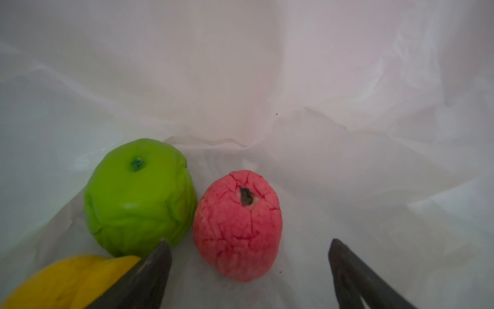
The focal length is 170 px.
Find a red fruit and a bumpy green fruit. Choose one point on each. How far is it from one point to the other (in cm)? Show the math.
Red fruit: at (237, 227), depth: about 10.4 cm
Bumpy green fruit: at (139, 195), depth: about 11.2 cm
Offset across the image: about 6.6 cm
Depth offset = 11.2 - 10.4 = 0.8 cm
Straight-line distance = sqrt(offset across the image^2 + depth offset^2) = sqrt(6.6^2 + 0.8^2) = 6.6 cm
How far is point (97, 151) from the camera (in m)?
0.188
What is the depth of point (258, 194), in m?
0.119
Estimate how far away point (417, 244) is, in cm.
17.3
